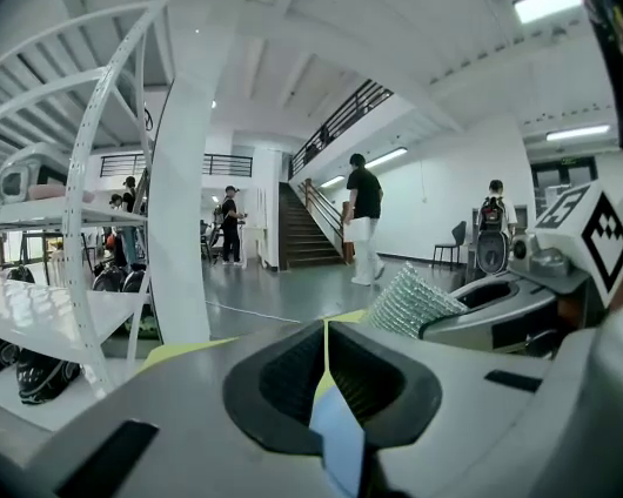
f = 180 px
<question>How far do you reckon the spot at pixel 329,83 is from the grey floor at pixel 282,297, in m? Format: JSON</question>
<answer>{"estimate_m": 5.40}</answer>
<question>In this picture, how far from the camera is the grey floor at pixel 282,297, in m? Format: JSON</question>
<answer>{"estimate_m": 1.86}</answer>
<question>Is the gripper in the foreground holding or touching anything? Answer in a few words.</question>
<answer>Nothing that can be clearly seen</answer>
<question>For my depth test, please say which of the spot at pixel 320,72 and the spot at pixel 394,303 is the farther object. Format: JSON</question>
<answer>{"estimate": "spot at pixel 320,72"}</answer>
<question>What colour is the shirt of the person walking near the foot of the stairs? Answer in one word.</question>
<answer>Black</answer>
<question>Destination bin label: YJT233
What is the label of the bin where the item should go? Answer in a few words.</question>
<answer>YJT233</answer>
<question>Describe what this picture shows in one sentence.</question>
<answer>A wide-angle view from a gripper in a large white indoor space, with several people, a staircase, a shelving unit on the left and another device with a black-and-white marker on the right.</answer>
